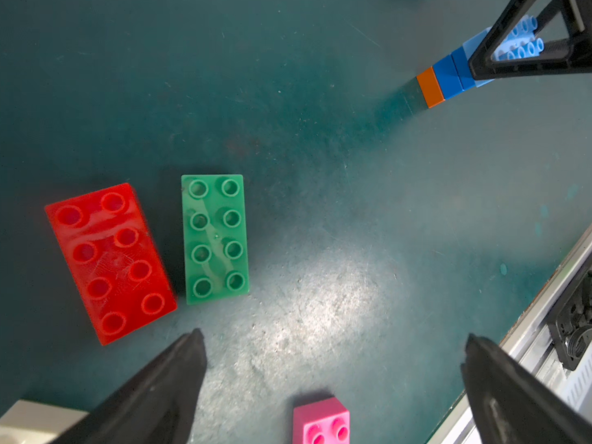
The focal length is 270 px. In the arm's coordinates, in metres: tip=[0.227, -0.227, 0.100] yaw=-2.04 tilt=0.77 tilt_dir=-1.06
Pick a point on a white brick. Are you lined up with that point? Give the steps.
White brick: at (29, 424)
Going straight down, the gripper lands at: (268, 304)
Offset right in the image ≈ -0.100 m
Offset up in the image ≈ -0.034 m
Image right, in the arm's axes = (cos(yaw), sin(yaw)) = (cos(-2.04), sin(-2.04)) = (-0.452, -0.892)
Image up, in the arm's axes = (-sin(yaw), cos(yaw)) = (0.892, -0.452)
Move = offset right * image right + offset up * image up = -0.100 * (-0.452, -0.892) + (-0.034) * (0.892, -0.452) = (0.015, 0.105) m
Target = tip + move = (0.227, -0.227) + (0.015, 0.105) = (0.242, -0.122) m
Distance to move = sqrt(0.015^2 + 0.105^2) = 0.106 m
Lined up (within 0.02 m)? 0.106 >= 0.02, so no
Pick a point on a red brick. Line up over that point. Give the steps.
Red brick: at (111, 261)
Going straight down, the gripper lands at: (268, 304)
Offset right in the image ≈ -0.078 m
Offset up in the image ≈ 0.028 m
Image right, in the arm's axes = (cos(yaw), sin(yaw)) = (cos(-2.04), sin(-2.04)) = (-0.452, -0.892)
Image up, in the arm's axes = (-sin(yaw), cos(yaw)) = (0.892, -0.452)
Move = offset right * image right + offset up * image up = -0.078 * (-0.452, -0.892) + 0.028 * (0.892, -0.452) = (0.060, 0.057) m
Target = tip + move = (0.227, -0.227) + (0.060, 0.057) = (0.287, -0.170) m
Distance to move = sqrt(0.060^2 + 0.057^2) = 0.083 m
Already lined up (within 0.02 m)? 0.083 >= 0.02, so no
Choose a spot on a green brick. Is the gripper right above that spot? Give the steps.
Green brick: at (215, 237)
Going straight down, the gripper lands at: (268, 304)
Offset right in the image ≈ -0.035 m
Offset up in the image ≈ 0.038 m
Image right, in the arm's axes = (cos(yaw), sin(yaw)) = (cos(-2.04), sin(-2.04)) = (-0.452, -0.892)
Image up, in the arm's axes = (-sin(yaw), cos(yaw)) = (0.892, -0.452)
Move = offset right * image right + offset up * image up = -0.035 * (-0.452, -0.892) + 0.038 * (0.892, -0.452) = (0.050, 0.014) m
Target = tip + move = (0.227, -0.227) + (0.050, 0.014) = (0.277, -0.213) m
Distance to move = sqrt(0.050^2 + 0.014^2) = 0.052 m
Lined up (within 0.02 m)? 0.052 >= 0.02, so no
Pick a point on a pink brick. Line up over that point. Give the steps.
Pink brick: at (321, 424)
Going straight down, the gripper lands at: (268, 304)
Offset right in the image ≈ 0.029 m
Offset up in the image ≈ -0.064 m
Image right, in the arm's axes = (cos(yaw), sin(yaw)) = (cos(-2.04), sin(-2.04)) = (-0.452, -0.892)
Image up, in the arm's axes = (-sin(yaw), cos(yaw)) = (0.892, -0.452)
Move = offset right * image right + offset up * image up = 0.029 * (-0.452, -0.892) + (-0.064) * (0.892, -0.452) = (-0.070, 0.003) m
Target = tip + move = (0.227, -0.227) + (-0.070, 0.003) = (0.157, -0.224) m
Distance to move = sqrt((-0.070)^2 + 0.003^2) = 0.070 m
Already lined up (within 0.02 m)? 0.070 >= 0.02, so no
